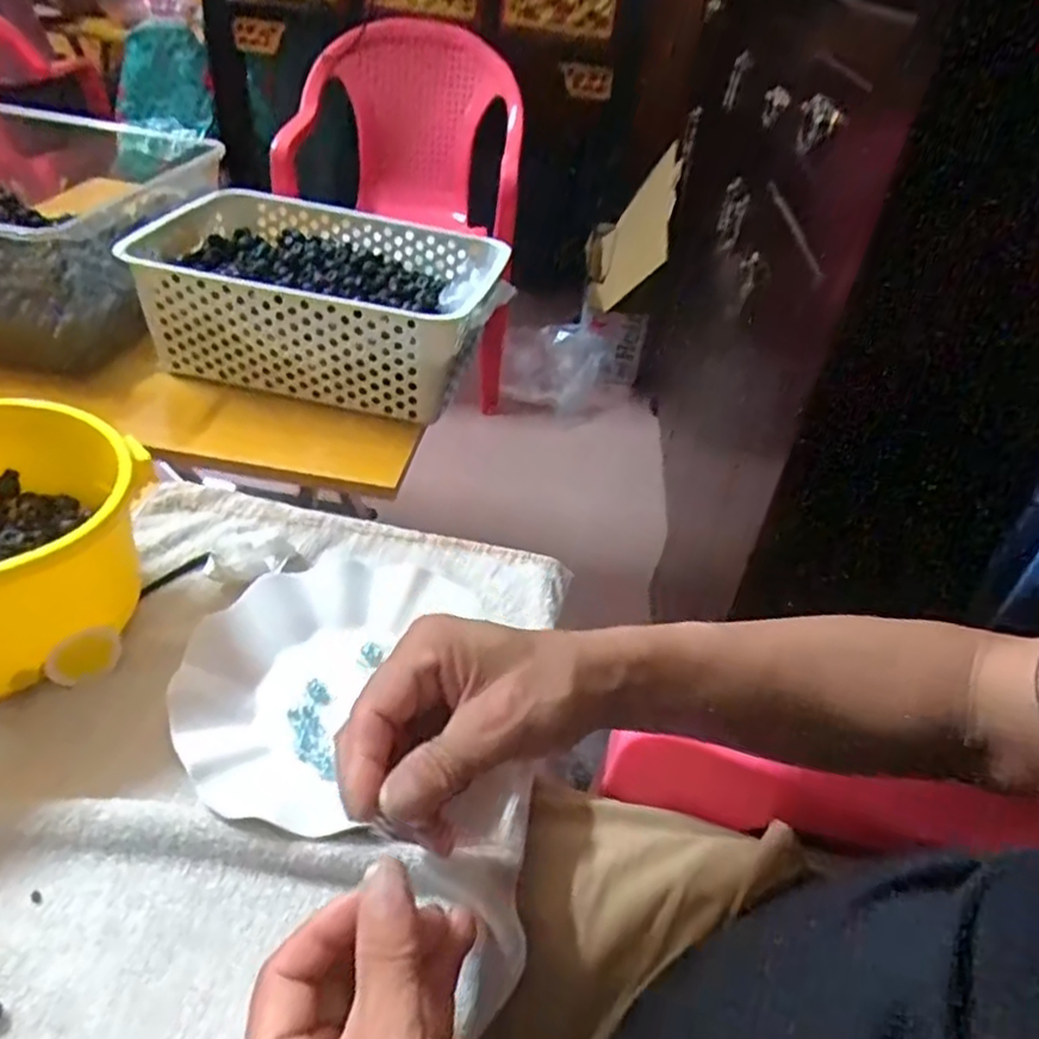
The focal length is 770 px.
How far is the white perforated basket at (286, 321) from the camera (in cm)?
72.9
